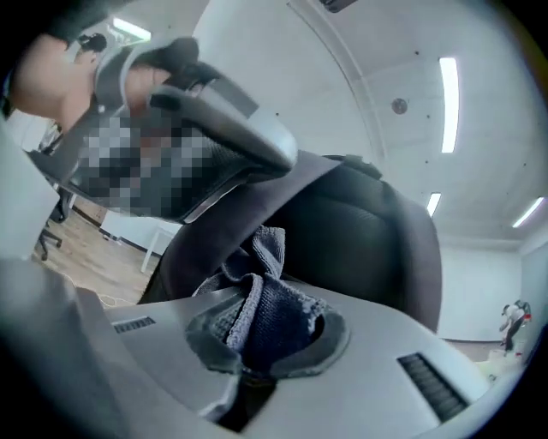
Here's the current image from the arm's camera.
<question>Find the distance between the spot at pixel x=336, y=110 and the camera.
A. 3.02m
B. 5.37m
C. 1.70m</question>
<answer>C.</answer>
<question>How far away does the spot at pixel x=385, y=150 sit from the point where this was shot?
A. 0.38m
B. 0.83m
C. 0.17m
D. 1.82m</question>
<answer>D.</answer>
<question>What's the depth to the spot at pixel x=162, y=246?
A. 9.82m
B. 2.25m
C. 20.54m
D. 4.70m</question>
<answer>B.</answer>
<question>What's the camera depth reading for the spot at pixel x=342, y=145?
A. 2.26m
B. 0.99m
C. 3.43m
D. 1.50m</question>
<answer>A.</answer>
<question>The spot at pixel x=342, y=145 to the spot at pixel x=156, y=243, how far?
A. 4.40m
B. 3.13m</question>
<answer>A.</answer>
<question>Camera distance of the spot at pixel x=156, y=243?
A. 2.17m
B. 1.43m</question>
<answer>A.</answer>
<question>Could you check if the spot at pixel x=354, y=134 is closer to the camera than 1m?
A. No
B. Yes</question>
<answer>A.</answer>
